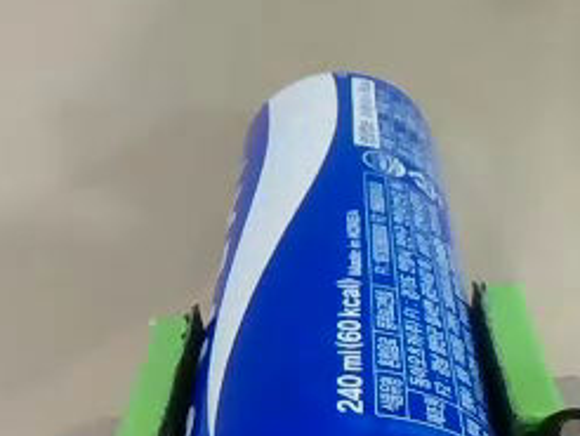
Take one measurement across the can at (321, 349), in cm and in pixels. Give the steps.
Real size ≈ 4.1 cm
Edges: (203, 346), (474, 354)
Apparent size = √((474 - 203)² + (354 - 346)²) = 271 px
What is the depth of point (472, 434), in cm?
10.5
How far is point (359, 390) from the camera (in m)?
0.11
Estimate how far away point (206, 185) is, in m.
0.26
